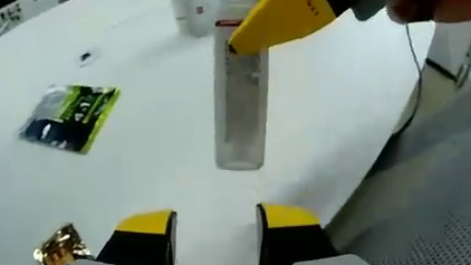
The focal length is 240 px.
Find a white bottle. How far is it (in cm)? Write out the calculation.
Position in the image: (240, 75)
Edges: (214, 62), (267, 62)
Span in pixels = 267 − 214 = 53 px
True span ≈ 2.6 cm
Distance = focal length × true span / span in pixels = 240 × 2.6 / 53 = 11.8 cm
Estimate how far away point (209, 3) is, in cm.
39.8
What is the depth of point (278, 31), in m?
0.099
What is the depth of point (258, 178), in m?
0.214
